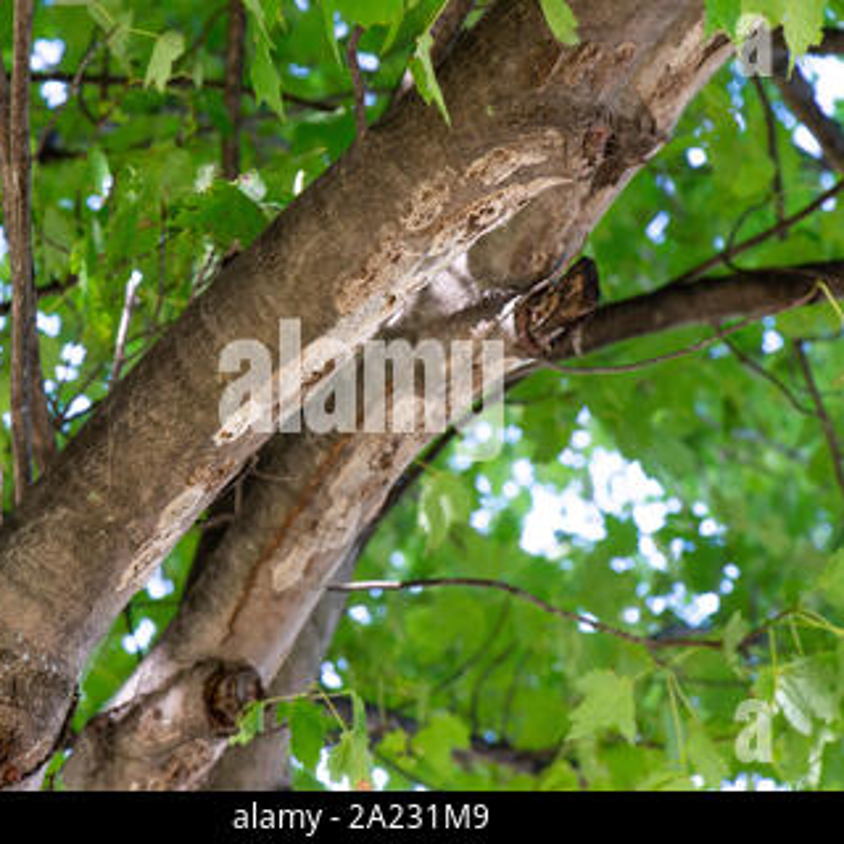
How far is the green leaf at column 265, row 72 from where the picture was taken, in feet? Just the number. 4.1
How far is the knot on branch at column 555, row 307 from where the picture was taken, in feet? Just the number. 4.2
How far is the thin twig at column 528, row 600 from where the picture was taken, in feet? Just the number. 5.0
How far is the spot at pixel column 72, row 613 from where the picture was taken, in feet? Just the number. 4.1
